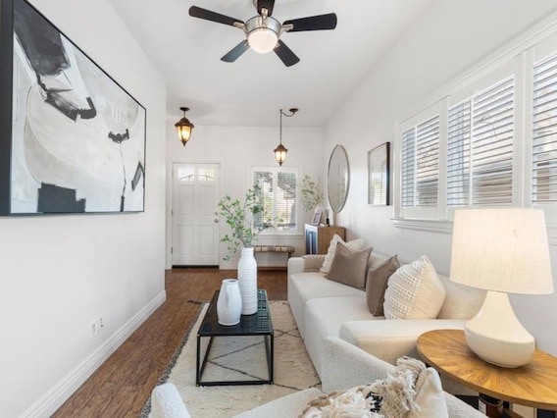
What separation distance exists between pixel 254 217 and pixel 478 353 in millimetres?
4539

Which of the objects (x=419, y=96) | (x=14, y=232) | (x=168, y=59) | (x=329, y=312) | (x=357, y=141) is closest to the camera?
(x=14, y=232)

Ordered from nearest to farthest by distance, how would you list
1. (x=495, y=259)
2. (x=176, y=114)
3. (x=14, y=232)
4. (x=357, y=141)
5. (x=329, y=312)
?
(x=495, y=259) → (x=14, y=232) → (x=329, y=312) → (x=357, y=141) → (x=176, y=114)

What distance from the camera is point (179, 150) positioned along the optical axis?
18.1 feet

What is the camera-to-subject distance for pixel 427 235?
90.1 inches

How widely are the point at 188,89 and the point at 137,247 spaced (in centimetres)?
227

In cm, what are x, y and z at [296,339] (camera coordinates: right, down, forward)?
(16, 118, 262)

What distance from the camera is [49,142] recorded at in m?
1.57

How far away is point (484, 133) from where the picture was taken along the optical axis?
1764 millimetres

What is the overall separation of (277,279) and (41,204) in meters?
3.83

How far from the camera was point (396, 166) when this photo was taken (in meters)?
2.79

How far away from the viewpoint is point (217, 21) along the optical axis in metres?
2.04

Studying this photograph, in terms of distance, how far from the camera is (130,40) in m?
2.61

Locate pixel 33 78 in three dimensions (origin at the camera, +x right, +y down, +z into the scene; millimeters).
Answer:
(-1285, -681, 1451)

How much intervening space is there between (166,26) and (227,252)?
3.90 meters

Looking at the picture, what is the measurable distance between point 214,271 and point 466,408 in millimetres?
4965

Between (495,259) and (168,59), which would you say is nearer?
(495,259)

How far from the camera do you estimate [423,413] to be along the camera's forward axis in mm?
602

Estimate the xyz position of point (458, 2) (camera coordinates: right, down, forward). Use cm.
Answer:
(118, -136, 195)

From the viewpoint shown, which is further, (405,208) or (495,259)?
(405,208)

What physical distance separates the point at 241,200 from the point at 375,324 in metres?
4.36

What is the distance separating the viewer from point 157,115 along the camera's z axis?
3393 mm

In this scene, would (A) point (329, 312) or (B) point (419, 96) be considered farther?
(B) point (419, 96)
